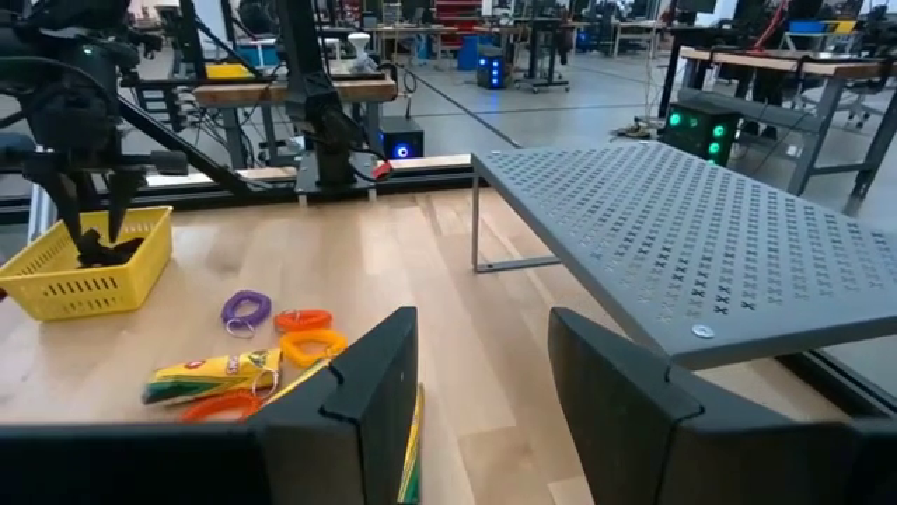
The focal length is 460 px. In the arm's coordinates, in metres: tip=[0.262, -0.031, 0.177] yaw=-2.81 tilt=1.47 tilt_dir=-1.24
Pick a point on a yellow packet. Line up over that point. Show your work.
Yellow packet: at (206, 378)
Going straight down, the gripper lands: below the picture
Error right in the picture ≈ -0.195 m
Error up in the picture ≈ 0.174 m
Picture right, in the arm's axes = (cos(yaw), sin(yaw)) = (cos(-2.81), sin(-2.81)) = (-0.946, -0.326)
Picture up, in the arm's axes = (-sin(yaw), cos(yaw)) = (0.326, -0.946)
Move = error right × picture right + error up × picture up = -0.195 × (-0.946, -0.326) + 0.174 × (0.326, -0.946) = (0.241, -0.101) m
Goal = tip + move = (0.262, -0.031) + (0.241, -0.101) = (0.503, -0.132) m
Distance to move = √(0.241² + (-0.101)²) = 0.261 m
Already lined up (within 0.02 m)? 0.261 ≥ 0.02, so no
